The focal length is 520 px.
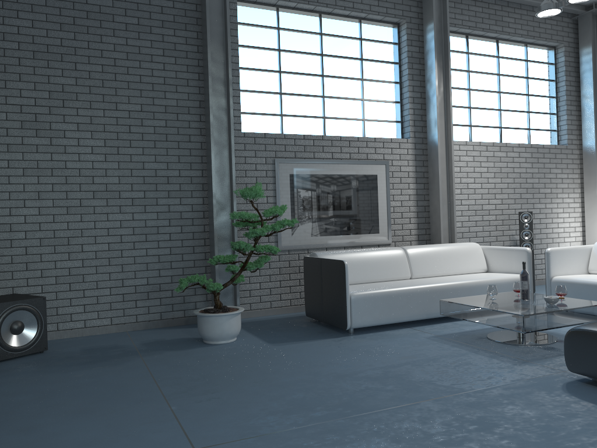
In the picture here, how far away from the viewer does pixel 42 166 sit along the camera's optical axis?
478 cm

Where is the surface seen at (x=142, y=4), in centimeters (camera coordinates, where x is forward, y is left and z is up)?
(516, 156, 219)

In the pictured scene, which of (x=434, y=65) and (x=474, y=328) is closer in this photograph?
(x=474, y=328)

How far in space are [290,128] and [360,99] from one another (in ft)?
3.36

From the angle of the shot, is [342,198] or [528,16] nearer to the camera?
[342,198]

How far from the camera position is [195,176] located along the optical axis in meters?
5.36

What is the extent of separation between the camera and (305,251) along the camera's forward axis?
5.85 m

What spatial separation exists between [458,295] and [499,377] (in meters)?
1.81

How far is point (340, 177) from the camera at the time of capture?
6.03 m

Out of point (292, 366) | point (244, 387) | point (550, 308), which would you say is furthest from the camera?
point (550, 308)

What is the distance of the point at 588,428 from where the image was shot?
94.3 inches

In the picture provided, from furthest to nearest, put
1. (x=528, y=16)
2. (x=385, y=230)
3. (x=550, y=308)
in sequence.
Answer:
(x=528, y=16) → (x=385, y=230) → (x=550, y=308)

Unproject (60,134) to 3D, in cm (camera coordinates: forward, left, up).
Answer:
(485, 223, 84)

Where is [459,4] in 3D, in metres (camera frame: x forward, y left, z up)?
(6.80, -2.12, 2.88)

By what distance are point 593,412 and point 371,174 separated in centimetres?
397

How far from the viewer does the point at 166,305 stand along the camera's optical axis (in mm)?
5218

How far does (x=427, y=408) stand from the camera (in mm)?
2727

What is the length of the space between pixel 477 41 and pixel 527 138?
159cm

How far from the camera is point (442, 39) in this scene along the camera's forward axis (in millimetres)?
6412

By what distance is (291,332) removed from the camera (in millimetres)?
4752

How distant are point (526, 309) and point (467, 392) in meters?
1.19

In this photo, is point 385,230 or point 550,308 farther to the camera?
point 385,230

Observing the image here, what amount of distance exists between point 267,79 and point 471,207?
3154 mm
